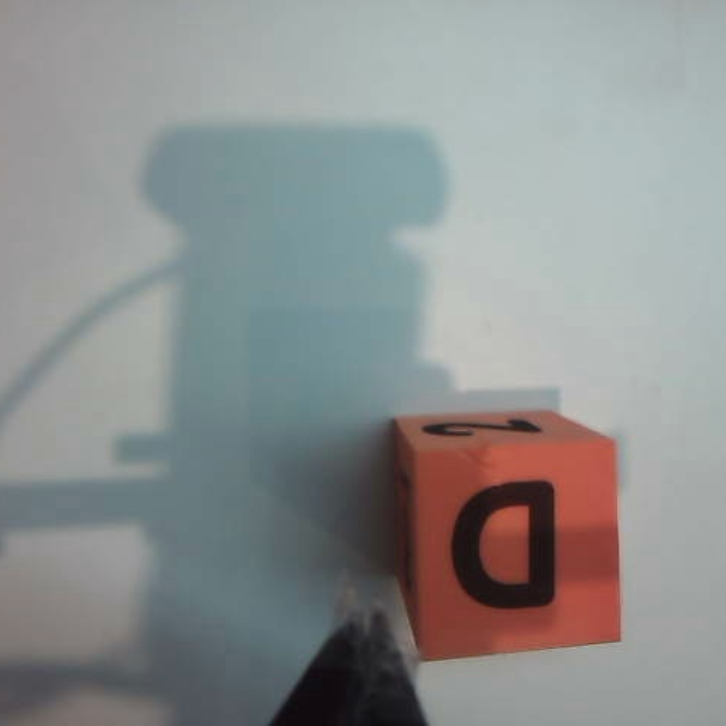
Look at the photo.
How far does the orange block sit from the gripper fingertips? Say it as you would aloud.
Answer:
Three inches
